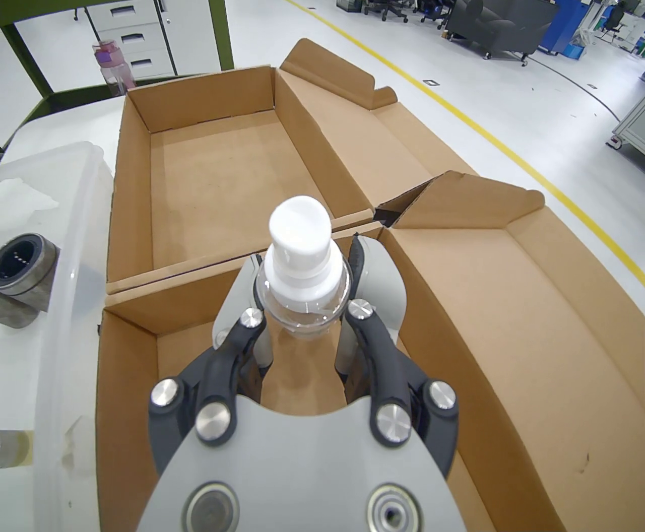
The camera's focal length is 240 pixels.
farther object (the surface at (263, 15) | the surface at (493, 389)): The surface at (263, 15).
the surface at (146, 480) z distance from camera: 140 millimetres.
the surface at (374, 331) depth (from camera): 80 millimetres.
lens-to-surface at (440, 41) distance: 2762 millimetres.
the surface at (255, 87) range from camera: 369 millimetres.
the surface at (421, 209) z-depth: 193 millimetres.
